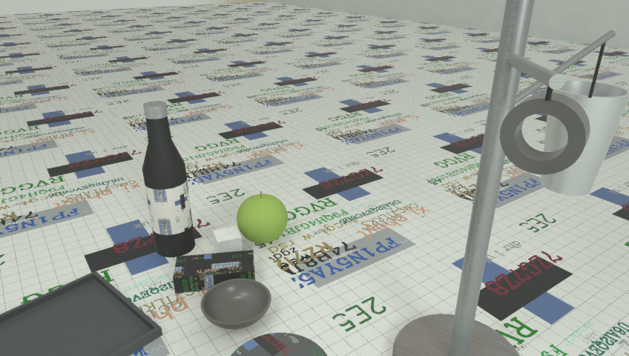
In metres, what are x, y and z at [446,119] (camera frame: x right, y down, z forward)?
(0.376, -0.169, 1.328)

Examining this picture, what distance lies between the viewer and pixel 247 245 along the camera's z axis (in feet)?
2.410

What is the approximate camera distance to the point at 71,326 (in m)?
0.567

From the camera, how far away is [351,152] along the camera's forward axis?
3.592 ft

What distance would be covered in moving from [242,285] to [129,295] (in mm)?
155

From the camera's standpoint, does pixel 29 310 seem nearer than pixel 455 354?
No

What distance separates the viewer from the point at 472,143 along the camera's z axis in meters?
1.149

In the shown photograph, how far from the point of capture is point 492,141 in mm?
397

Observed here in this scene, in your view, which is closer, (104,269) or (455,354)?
(455,354)

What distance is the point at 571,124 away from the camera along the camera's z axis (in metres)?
0.291

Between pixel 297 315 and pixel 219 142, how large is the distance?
662mm

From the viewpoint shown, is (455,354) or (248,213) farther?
(248,213)

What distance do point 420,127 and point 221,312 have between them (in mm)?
845

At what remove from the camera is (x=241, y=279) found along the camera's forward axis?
0.616m

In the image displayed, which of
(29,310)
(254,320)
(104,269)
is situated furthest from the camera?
(104,269)

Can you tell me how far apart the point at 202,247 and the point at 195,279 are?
0.365 ft

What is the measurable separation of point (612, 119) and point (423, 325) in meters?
0.300

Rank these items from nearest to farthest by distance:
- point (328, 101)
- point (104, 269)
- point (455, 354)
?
point (455, 354)
point (104, 269)
point (328, 101)

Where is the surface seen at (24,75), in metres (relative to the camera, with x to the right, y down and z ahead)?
(-1.147, -0.406, 1.835)

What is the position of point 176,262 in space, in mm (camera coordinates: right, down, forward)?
(-192, 118, 649)

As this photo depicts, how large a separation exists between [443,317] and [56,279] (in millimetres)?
530

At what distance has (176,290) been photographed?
0.627 m

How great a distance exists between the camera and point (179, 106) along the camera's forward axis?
1.442 m
